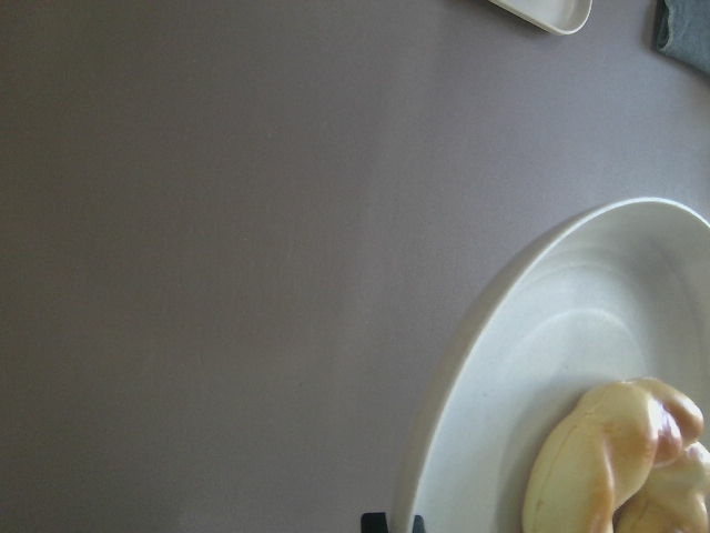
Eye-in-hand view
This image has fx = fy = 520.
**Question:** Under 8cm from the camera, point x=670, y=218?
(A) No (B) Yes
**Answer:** A

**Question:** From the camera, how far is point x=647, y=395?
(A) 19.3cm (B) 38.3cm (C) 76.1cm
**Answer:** A

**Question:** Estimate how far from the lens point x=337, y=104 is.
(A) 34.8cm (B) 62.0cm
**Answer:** A

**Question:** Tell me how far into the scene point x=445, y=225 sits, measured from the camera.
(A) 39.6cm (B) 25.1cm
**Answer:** A

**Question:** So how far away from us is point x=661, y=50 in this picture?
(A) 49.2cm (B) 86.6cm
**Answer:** A

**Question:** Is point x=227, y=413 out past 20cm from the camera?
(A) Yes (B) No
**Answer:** A

